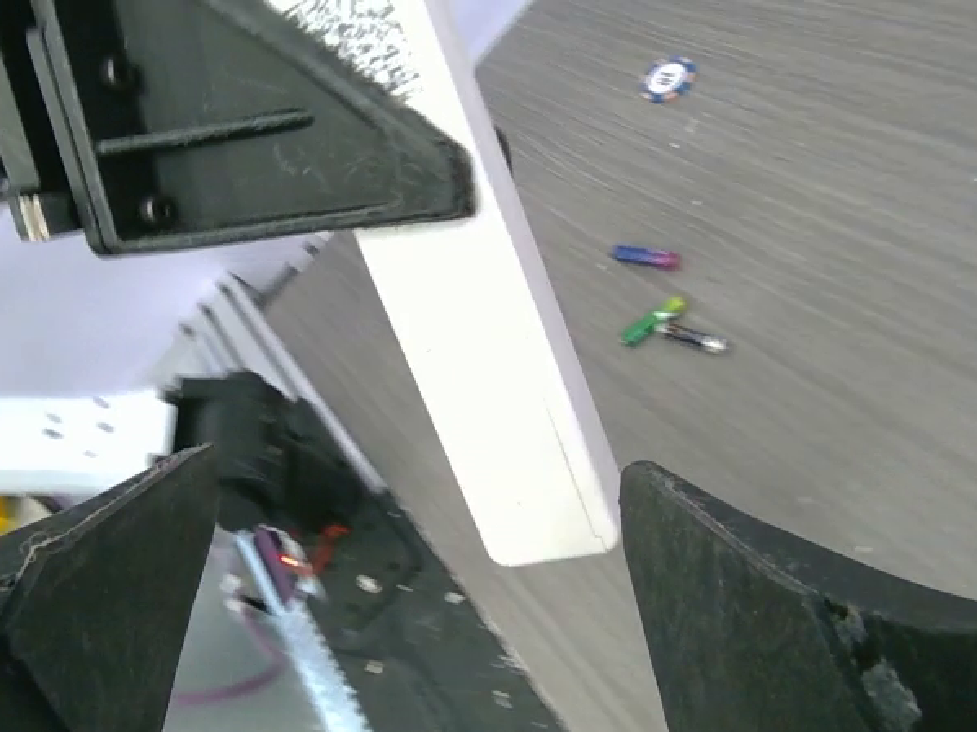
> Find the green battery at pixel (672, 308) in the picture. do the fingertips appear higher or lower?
Lower
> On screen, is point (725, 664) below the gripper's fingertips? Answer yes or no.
Yes
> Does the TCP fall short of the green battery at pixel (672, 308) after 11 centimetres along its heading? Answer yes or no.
Yes
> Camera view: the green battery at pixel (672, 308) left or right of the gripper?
Right
